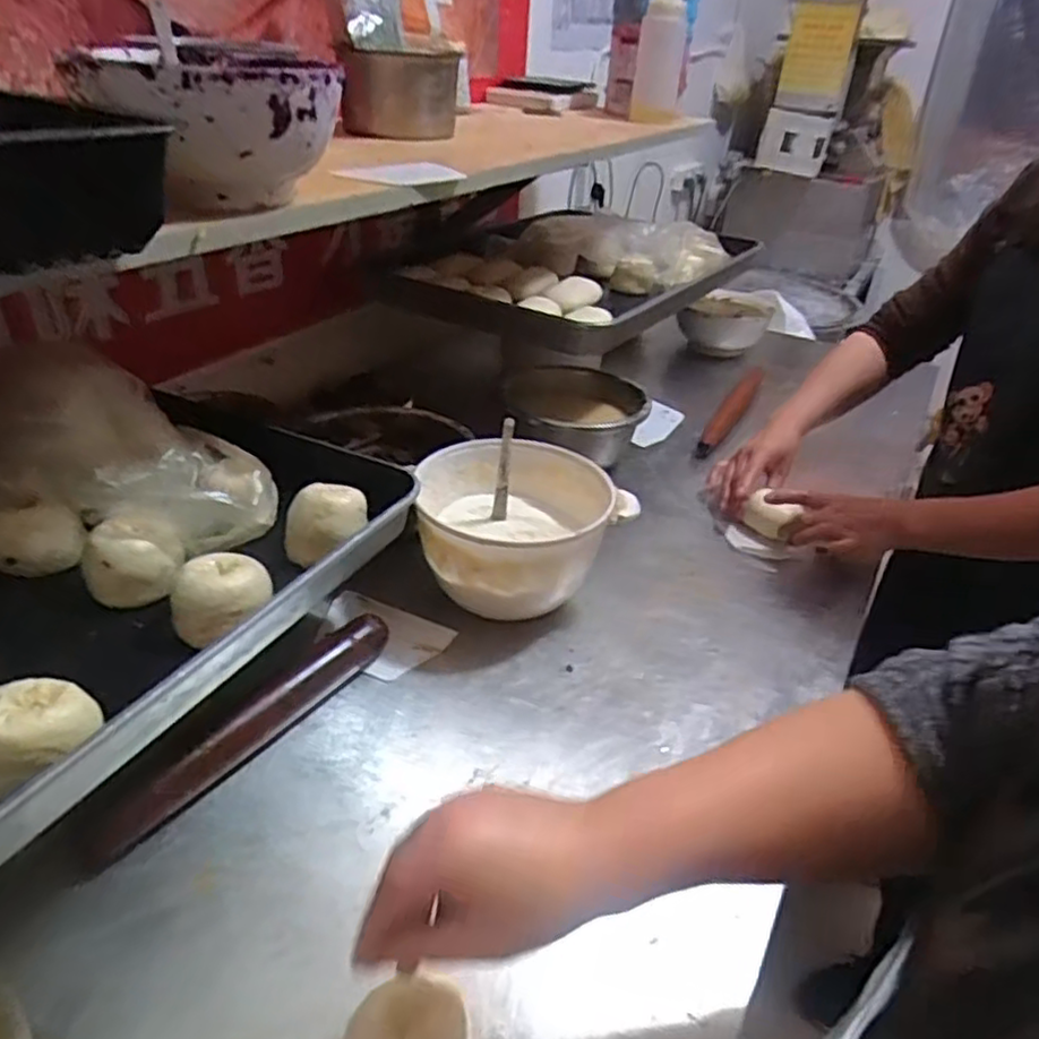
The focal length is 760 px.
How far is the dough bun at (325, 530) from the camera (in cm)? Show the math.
Endpoints: (314, 482), (314, 565)
Actual span ≈ 6.7 cm
Span in the image = 565 − 482 = 83 px
Distance = focal length × actual span ÷ span in the image = 760 × 6.7 ÷ 83 = 61.3 cm
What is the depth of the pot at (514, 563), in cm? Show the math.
Endpoints: (416, 512), (639, 512)
Actual span ≈ 21.5 cm
Span in the image = 639 − 416 = 223 px
Distance = focal length × actual span ÷ span in the image = 760 × 21.5 ÷ 223 = 73.3 cm
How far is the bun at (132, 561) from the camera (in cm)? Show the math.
Endpoints: (80, 560), (185, 560)
Actual span ≈ 7.6 cm
Span in the image = 185 − 80 = 105 px
Distance = focal length × actual span ÷ span in the image = 760 × 7.6 ÷ 105 = 55.0 cm
